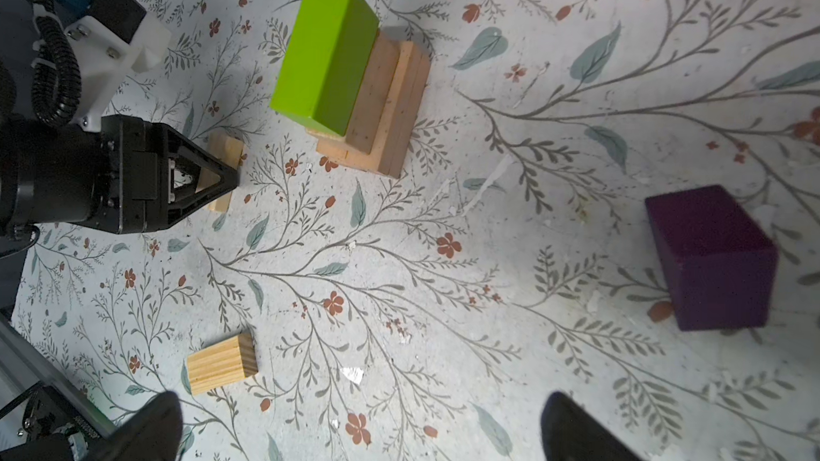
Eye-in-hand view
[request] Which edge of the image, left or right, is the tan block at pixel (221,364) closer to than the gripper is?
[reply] left
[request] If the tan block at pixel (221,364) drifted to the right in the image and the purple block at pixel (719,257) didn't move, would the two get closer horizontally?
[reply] yes
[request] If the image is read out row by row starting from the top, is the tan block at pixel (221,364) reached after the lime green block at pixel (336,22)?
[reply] yes
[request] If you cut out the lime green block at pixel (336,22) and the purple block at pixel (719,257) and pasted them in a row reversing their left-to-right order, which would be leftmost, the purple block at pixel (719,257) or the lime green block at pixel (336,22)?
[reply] the purple block
